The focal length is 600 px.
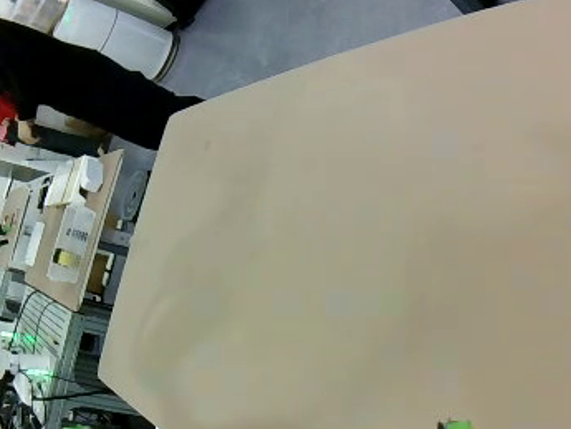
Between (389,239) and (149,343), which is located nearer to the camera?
(389,239)

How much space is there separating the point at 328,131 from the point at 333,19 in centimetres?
204.8

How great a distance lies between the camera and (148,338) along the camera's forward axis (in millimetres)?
1048

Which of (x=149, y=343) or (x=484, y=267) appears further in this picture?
(x=149, y=343)

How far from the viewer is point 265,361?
735 mm

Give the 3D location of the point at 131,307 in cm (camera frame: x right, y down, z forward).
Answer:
(-30.5, 18.2, 115.4)

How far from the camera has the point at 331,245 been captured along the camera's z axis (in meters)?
0.705

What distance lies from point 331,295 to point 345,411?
0.137m

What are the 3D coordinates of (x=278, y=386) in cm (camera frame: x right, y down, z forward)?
(-0.7, 20.6, 69.9)

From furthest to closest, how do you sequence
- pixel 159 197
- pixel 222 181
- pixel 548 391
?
1. pixel 159 197
2. pixel 222 181
3. pixel 548 391

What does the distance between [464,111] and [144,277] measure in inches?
29.63

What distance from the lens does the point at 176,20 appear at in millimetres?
4350

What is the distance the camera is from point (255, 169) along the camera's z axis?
2.997 ft

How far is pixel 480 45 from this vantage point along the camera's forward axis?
0.607 metres

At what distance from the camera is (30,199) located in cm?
301.3

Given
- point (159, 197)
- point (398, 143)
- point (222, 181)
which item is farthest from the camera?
point (159, 197)

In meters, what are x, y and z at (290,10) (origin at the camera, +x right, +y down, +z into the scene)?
(0.035, -1.073, 3.042)

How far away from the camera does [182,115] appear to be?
4.098 feet

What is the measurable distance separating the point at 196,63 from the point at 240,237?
10.798 ft

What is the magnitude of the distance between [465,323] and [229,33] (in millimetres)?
3412

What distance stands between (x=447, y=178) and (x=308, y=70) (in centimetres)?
36.2

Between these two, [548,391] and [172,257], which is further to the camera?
[172,257]

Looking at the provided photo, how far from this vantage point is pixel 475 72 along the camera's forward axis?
1.968 feet
